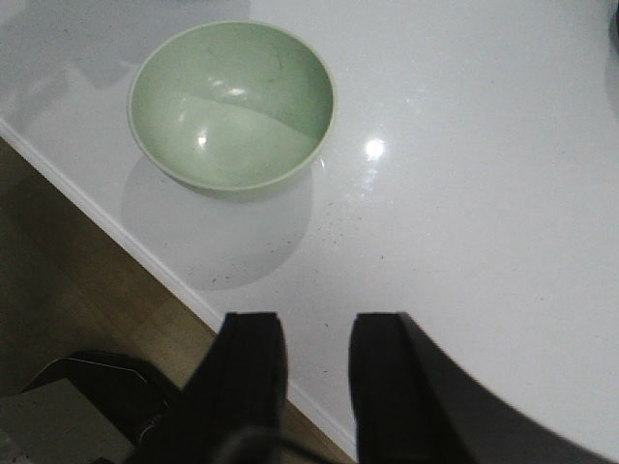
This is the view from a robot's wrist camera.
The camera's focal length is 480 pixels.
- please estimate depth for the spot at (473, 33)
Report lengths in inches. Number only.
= 16.6
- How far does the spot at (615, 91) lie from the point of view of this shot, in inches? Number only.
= 15.8
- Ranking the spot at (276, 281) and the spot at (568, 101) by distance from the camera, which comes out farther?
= spot at (568, 101)
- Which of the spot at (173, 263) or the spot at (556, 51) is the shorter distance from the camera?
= spot at (173, 263)
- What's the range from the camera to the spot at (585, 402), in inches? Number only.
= 11.9
